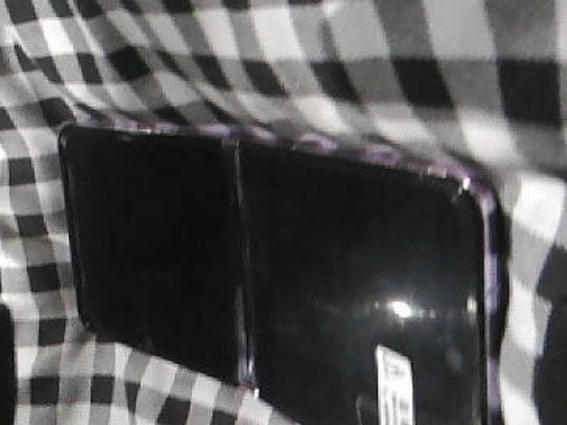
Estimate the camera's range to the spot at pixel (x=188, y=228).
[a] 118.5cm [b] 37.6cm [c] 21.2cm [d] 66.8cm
[c]

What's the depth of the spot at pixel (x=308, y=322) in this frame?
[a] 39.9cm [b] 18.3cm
[b]

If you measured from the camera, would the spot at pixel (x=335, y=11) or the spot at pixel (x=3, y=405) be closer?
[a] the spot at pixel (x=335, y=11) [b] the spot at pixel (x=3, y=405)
[b]

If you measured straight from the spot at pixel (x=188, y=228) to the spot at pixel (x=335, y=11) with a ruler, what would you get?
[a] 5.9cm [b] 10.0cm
[b]

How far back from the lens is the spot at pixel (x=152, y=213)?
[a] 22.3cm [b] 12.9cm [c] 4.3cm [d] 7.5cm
[a]

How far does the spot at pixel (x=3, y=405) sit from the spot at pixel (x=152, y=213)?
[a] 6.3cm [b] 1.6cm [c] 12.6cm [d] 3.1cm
[c]

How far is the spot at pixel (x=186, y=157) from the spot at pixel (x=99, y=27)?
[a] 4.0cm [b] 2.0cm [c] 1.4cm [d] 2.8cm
[a]

